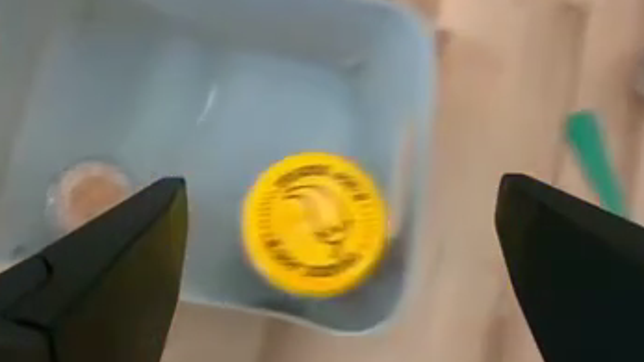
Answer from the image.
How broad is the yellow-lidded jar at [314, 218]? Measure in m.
about 0.049 m

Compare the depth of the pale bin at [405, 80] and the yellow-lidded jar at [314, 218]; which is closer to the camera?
the yellow-lidded jar

